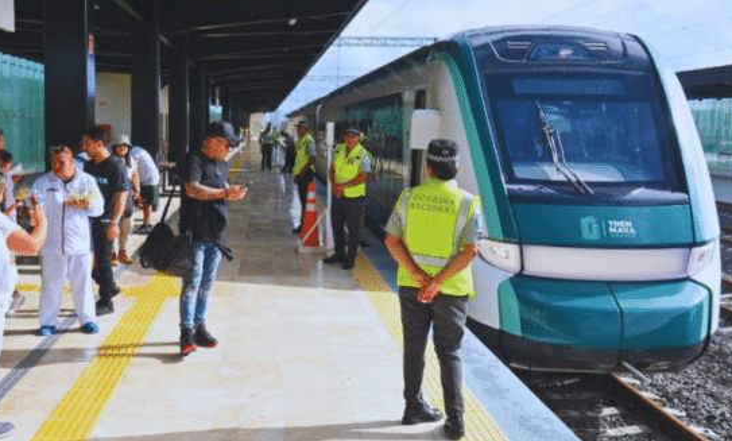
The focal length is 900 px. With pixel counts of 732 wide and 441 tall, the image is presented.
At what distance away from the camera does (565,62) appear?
23.6 feet

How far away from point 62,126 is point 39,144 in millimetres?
17957

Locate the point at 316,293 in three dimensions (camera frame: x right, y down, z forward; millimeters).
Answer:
(-495, 722, 8898)

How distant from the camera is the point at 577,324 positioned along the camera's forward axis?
239 inches

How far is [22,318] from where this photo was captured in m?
7.45

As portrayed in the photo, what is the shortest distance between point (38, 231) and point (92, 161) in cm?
296

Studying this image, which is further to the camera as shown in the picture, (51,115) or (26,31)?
(26,31)

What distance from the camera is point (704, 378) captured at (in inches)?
315

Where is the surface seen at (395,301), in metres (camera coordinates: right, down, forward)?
(0.28, 0.77, 8.61)

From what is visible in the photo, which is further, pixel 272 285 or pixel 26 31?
pixel 26 31

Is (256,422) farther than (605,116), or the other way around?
(605,116)

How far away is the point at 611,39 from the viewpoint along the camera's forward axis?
7415 mm

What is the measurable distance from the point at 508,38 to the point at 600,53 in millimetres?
741

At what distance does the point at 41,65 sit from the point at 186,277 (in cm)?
2387

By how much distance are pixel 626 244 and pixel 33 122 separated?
23476 millimetres

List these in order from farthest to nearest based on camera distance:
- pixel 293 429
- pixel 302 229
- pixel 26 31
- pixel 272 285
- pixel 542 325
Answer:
pixel 26 31, pixel 302 229, pixel 272 285, pixel 542 325, pixel 293 429

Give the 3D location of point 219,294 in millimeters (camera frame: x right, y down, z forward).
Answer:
(-1423, 718, 8665)

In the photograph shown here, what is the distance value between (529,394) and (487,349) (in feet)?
3.40

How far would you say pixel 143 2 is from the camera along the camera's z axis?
1534 cm

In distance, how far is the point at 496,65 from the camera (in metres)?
7.24

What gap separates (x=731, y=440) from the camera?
6.47 meters

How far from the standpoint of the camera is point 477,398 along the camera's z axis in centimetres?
581

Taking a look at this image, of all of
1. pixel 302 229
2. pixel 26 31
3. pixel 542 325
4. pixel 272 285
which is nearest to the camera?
pixel 542 325
